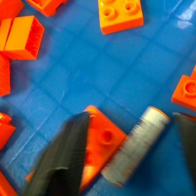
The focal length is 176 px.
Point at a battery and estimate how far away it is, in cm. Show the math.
Location: (134, 145)
Edge pixels: (109, 182), (161, 111)
Apparent size = sqrt((161 - 109)**2 + (182 - 111)**2) = 88 px
Real size ~ 5.0 cm
Depth = focal length * real size / apparent size = 176 * 5.0 / 88 = 10.0 cm
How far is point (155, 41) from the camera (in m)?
0.127
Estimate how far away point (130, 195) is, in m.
0.099
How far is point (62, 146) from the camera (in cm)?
7.0
